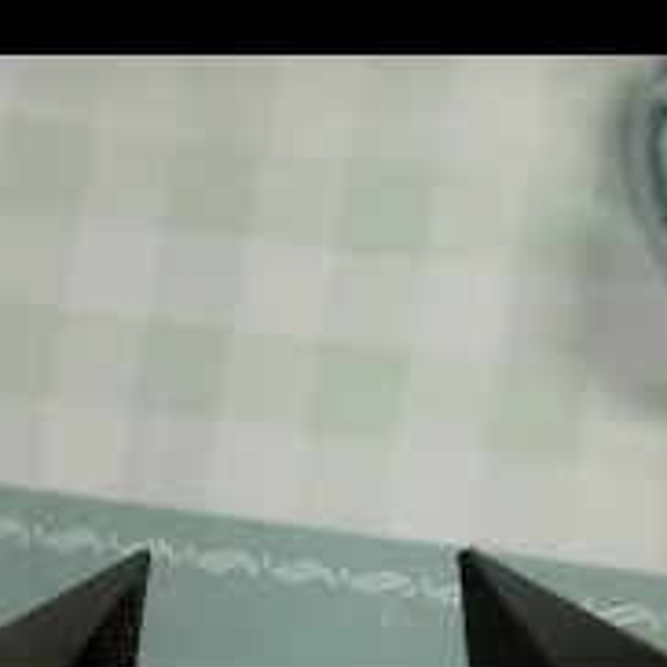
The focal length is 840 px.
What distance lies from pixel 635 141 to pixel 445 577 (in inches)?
8.21

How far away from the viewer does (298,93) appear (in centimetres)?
39.0

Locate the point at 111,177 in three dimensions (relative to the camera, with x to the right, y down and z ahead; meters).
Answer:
(-0.102, -0.071, 0.391)

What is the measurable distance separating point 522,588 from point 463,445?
8.10 inches

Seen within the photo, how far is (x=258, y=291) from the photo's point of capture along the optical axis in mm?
383

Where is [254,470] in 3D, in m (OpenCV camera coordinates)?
(-0.035, 0.062, 0.374)

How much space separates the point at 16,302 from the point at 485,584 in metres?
0.286

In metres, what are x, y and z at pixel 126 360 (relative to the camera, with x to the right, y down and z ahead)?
(-0.095, 0.013, 0.382)

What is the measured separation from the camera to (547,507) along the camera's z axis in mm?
368

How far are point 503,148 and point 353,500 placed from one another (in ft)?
0.557

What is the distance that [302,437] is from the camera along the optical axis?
1.230 ft

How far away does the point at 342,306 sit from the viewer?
38.0cm

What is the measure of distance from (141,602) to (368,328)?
21.7 cm

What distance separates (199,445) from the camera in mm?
376

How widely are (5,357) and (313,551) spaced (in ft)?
0.551

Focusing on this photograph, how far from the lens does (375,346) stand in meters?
0.378

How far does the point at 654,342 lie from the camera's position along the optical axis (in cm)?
37.4

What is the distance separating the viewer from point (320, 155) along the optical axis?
15.25 inches
